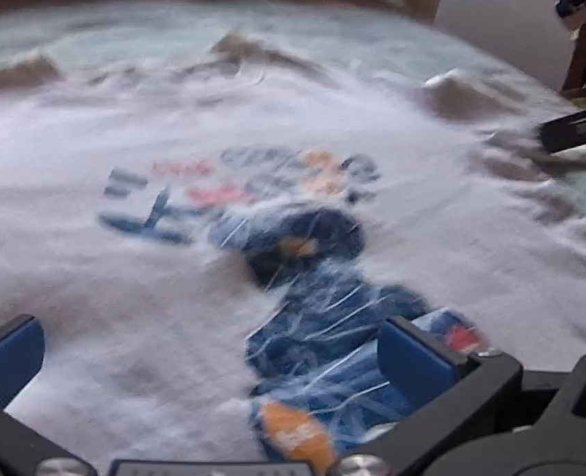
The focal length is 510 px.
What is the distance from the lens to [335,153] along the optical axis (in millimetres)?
280

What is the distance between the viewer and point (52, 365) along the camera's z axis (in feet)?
0.468

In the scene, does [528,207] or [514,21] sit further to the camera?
[514,21]

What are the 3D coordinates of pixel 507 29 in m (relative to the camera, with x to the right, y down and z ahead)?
(0.754, -0.680, 1.533)

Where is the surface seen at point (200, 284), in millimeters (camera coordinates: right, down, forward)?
(-33, 17, 183)

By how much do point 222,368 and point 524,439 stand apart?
107 mm

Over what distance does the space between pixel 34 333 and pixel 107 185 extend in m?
0.113

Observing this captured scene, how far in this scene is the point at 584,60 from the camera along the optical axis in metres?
1.032

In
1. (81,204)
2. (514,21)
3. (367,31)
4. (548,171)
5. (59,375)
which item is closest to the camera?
(59,375)

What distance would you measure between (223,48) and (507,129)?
0.758 ft

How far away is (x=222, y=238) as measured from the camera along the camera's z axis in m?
0.203

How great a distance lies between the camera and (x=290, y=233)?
21.5 centimetres

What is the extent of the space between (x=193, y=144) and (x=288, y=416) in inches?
6.13

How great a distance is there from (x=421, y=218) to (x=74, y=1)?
0.420m

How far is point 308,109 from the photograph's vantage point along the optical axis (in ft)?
1.055

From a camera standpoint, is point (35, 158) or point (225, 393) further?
point (35, 158)

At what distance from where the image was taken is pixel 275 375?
16.1 cm

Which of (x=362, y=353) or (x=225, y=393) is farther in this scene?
(x=362, y=353)

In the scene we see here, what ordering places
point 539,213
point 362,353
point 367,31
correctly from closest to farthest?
1. point 362,353
2. point 539,213
3. point 367,31

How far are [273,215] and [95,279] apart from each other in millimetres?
83

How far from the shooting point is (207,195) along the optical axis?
223 mm

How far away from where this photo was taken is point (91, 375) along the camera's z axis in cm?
14.4

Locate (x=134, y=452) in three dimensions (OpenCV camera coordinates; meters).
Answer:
(-0.042, 0.061, 0.129)
